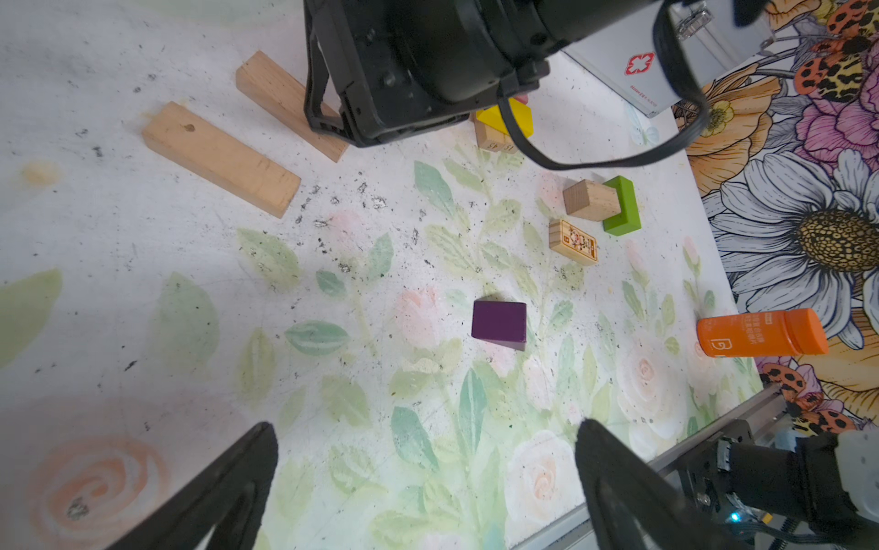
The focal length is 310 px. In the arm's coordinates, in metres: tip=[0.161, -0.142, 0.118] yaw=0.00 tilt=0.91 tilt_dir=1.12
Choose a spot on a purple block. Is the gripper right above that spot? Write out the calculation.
Purple block: at (499, 317)
Where the gripper would land: (334, 412)
Gap right in the picture ≈ 0.120 m
Gap up in the picture ≈ 0.060 m
Picture right, in the arm's axes = (cos(yaw), sin(yaw)) = (cos(0.00), sin(0.00)) = (1.000, 0.000)
Picture up, in the arm's axes = (-sin(yaw), cos(yaw)) = (0.000, 1.000)
Move = gap right * picture right + gap up * picture up = 0.120 * (1.000, 0.000) + 0.060 * (0.000, 1.000) = (0.120, 0.060) m
Target = tip + move = (0.161, -0.142) + (0.120, 0.060) = (0.281, -0.082) m
Distance to move = sqrt(0.120^2 + 0.060^2) = 0.134 m
Lined up (within 0.02 m)? 0.134 >= 0.02, so no
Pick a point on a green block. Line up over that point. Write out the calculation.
Green block: at (621, 224)
Where the gripper would land: (334, 412)
Gap right in the picture ≈ 0.316 m
Gap up in the picture ≈ 0.179 m
Picture right, in the arm's axes = (cos(yaw), sin(yaw)) = (cos(0.00), sin(0.00)) = (1.000, 0.000)
Picture up, in the arm's axes = (-sin(yaw), cos(yaw)) = (0.000, 1.000)
Move = gap right * picture right + gap up * picture up = 0.316 * (1.000, 0.000) + 0.179 * (0.000, 1.000) = (0.316, 0.179) m
Target = tip + move = (0.161, -0.142) + (0.316, 0.179) = (0.477, 0.037) m
Distance to move = sqrt(0.316^2 + 0.179^2) = 0.363 m
Already lined up (within 0.02 m)? 0.363 >= 0.02, so no
